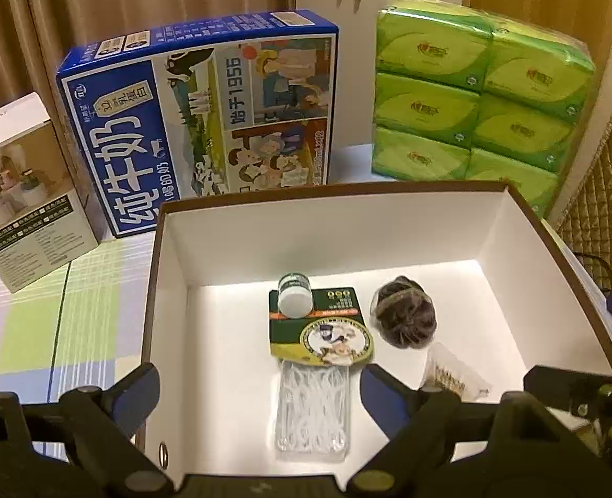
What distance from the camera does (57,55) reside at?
3.019ft

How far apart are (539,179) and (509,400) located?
18.36 inches

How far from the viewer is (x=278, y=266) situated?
0.39 meters

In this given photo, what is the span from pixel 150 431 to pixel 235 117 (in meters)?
0.31

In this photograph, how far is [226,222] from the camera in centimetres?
33.9

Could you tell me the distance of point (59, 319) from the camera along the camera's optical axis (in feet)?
1.17

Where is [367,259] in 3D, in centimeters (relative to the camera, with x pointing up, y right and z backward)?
(-1.1, 6.5, -40.5)

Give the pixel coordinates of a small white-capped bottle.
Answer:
(295, 294)

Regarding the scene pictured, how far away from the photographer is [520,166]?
45.0 cm

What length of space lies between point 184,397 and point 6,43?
48.97 inches

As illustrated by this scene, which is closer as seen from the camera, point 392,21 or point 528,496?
point 528,496

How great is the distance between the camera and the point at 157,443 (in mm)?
203

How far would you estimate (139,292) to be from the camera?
1.280ft

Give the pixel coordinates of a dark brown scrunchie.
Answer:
[405, 313]

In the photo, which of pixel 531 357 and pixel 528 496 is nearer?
pixel 528 496

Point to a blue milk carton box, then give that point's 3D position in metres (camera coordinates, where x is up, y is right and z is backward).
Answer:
[205,115], at (0.138, -0.100, -0.373)

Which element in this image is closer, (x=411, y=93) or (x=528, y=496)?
(x=528, y=496)

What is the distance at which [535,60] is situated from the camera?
1.123 feet

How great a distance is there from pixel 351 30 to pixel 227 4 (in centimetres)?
49.3

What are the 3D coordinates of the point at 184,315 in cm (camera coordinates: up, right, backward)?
(-6.4, -11.7, -35.9)
